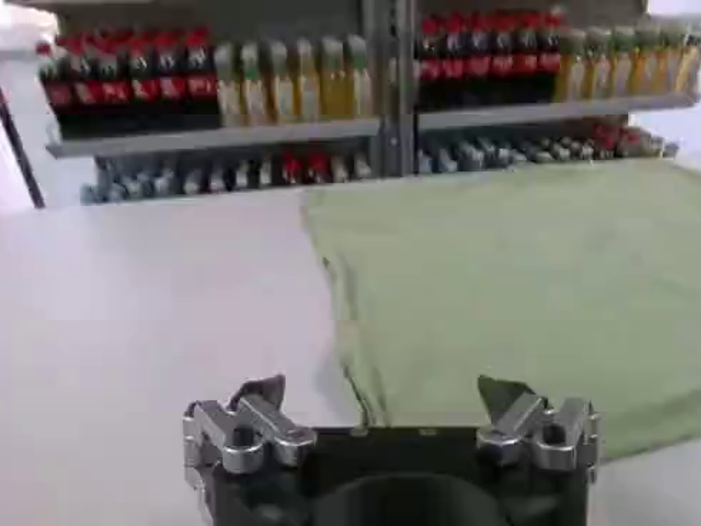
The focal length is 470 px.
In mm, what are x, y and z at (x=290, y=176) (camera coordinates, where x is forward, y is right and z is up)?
(1377, -174, 251)

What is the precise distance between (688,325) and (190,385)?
0.374 meters

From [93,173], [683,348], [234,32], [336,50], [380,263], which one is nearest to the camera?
[683,348]

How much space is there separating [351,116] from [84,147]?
71.9 centimetres

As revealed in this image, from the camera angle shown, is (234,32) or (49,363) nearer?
(49,363)

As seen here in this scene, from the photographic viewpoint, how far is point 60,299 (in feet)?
1.421

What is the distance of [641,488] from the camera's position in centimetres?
24.1

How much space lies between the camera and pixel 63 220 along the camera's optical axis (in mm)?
596

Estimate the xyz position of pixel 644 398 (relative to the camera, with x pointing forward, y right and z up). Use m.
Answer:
(0.294, 0.187, -0.086)

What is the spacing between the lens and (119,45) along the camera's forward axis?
123.7cm

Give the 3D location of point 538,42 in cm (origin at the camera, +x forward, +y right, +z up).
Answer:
(132.1, 53.1, 62.1)

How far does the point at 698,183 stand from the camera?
61.7 cm

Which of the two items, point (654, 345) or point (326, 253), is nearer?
point (654, 345)

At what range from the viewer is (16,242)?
547 mm

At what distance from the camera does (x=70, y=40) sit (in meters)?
1.244

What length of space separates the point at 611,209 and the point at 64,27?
1.593 metres

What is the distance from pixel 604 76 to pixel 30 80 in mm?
1762

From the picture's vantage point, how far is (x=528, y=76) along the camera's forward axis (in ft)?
4.445

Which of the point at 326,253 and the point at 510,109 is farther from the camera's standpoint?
the point at 510,109

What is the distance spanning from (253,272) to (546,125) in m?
1.484

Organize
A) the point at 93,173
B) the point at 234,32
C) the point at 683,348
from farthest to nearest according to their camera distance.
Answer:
the point at 93,173 → the point at 234,32 → the point at 683,348

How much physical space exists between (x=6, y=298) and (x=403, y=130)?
0.999 m

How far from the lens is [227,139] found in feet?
4.207
